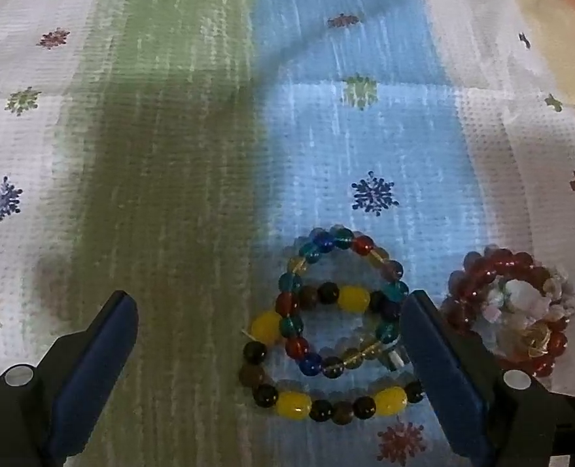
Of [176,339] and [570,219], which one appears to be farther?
[570,219]

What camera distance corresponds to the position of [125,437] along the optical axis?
0.141m

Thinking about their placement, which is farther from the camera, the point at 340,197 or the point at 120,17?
the point at 120,17

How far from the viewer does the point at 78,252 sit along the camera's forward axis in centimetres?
16.4

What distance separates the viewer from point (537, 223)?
19.2 centimetres

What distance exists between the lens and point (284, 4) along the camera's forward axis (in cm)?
22.7

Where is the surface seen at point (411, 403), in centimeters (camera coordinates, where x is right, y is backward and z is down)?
(5.5, -16.1, 7.6)

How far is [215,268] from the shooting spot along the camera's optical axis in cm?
17.2

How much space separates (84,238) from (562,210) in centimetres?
25.6

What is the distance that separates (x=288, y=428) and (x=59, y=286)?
0.116 meters

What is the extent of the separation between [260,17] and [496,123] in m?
0.157

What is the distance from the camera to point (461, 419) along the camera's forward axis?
3.00 inches

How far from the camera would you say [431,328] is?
0.321 ft

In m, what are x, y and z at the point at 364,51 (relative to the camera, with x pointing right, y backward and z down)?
(0.046, -0.216, -0.105)

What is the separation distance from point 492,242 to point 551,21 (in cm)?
23.0

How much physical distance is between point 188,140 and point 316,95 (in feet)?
0.233

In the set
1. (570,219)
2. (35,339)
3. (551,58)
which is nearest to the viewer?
(35,339)

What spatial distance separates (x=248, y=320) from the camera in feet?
0.546

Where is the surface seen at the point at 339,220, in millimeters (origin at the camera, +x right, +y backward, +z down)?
(24, -186, -6)

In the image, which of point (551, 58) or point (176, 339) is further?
point (551, 58)

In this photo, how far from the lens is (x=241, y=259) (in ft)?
0.574

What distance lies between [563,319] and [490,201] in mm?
77

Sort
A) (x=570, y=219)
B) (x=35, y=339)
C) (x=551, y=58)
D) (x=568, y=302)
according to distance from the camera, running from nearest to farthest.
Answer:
(x=35, y=339), (x=568, y=302), (x=570, y=219), (x=551, y=58)
